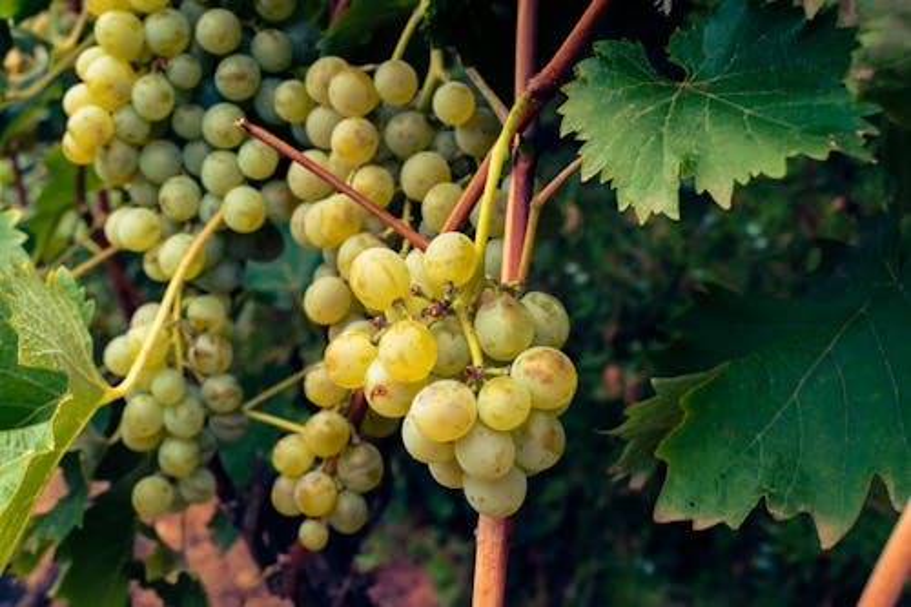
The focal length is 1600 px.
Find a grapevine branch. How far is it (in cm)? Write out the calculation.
Pixel: (332, 181)
Endpoints: (241, 119), (425, 245)
Size in pixels = √((425 − 241)² + (245 − 119)²) = 223 px
Actual size ≈ 6.3 cm
Distance = focal length × actual size ÷ size in pixels = 1600 × 6.3 ÷ 223 = 45.2 cm
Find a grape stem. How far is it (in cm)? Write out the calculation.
Pixel: (163, 310)
Endpoints: (108, 403), (219, 208)
Size in pixels = √((219 − 108)² + (403 − 208)²) = 224 px
Actual size ≈ 7.2 cm
Distance = focal length × actual size ÷ size in pixels = 1600 × 7.2 ÷ 224 = 51.4 cm
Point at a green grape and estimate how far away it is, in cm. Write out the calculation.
Pixel: (443, 411)
Endpoints: (414, 423), (474, 398)
Size in pixels = √((474 − 414)² + (423 − 398)²) = 65 px
Actual size ≈ 1.6 cm
Distance = focal length × actual size ÷ size in pixels = 1600 × 1.6 ÷ 65 = 39.4 cm
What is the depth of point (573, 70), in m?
0.454
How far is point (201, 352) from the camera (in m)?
0.547
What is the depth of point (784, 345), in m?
0.490
